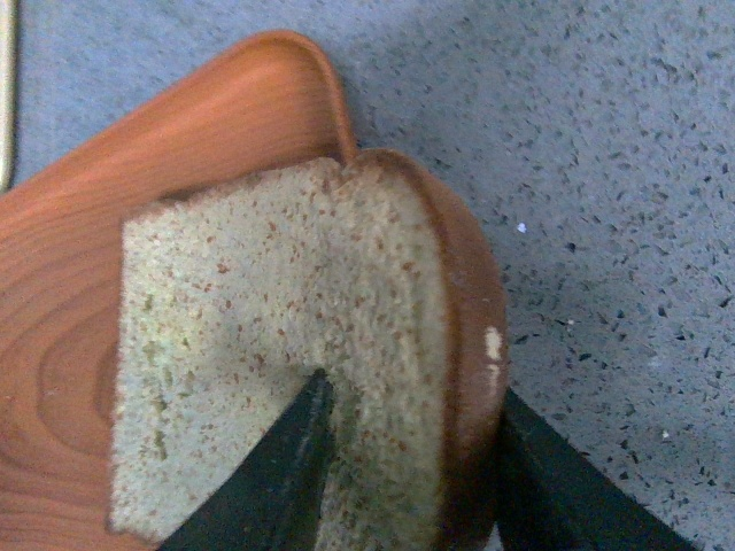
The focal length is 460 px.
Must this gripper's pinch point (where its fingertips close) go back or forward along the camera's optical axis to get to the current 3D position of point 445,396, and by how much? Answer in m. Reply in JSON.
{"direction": "back", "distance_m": 0.024}

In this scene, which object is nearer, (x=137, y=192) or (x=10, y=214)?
(x=137, y=192)

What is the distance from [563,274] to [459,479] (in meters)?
0.07

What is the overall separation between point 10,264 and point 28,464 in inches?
3.87

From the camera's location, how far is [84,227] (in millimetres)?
206

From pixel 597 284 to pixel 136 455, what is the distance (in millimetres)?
144

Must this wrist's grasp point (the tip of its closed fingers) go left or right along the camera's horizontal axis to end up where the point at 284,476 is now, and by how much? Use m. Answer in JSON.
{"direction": "left", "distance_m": 0.020}

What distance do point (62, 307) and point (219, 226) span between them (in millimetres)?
126

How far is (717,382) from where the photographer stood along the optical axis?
103 mm

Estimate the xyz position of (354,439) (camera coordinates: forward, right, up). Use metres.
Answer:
(0.089, -0.003, -0.031)

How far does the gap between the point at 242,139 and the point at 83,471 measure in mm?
153

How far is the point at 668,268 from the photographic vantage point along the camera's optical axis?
0.11 meters

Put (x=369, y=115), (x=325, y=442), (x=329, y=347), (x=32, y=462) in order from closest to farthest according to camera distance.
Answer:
1. (x=325, y=442)
2. (x=329, y=347)
3. (x=369, y=115)
4. (x=32, y=462)

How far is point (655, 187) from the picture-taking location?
0.11 metres

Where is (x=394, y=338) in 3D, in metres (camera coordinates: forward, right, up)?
(0.083, 0.005, -0.010)

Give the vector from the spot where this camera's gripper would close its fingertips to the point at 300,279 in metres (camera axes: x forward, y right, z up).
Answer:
(0.009, -0.024, 0.023)

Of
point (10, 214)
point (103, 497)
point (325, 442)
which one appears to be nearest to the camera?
point (325, 442)

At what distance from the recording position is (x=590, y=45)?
4.82 inches

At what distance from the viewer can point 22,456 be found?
8.24 inches

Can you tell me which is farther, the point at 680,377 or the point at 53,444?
the point at 53,444

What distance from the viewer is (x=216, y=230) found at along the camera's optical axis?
0.13 meters

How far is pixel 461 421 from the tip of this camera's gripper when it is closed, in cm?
2.6

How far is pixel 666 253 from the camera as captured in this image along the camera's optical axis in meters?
0.11

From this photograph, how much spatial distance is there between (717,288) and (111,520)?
0.19 meters

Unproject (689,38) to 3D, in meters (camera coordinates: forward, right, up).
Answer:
(0.113, 0.080, 0.060)

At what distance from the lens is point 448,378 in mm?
76

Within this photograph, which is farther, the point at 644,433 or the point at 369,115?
the point at 369,115
